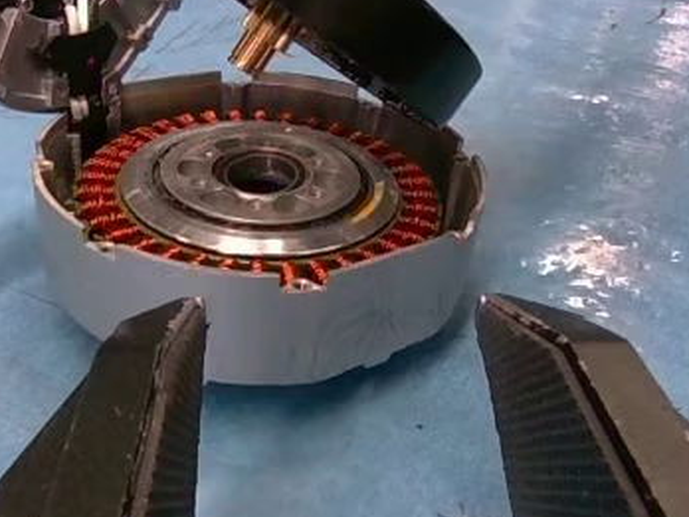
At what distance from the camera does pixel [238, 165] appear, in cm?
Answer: 17.2
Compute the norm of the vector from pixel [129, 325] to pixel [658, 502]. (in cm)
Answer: 6.4
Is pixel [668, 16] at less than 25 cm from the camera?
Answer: No
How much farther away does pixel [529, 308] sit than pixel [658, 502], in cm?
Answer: 4.4
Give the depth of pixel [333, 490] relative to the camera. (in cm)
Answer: 13.4
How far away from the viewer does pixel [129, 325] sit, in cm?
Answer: 10.0
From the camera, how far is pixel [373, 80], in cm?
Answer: 13.2
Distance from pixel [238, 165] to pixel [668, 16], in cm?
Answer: 28.4
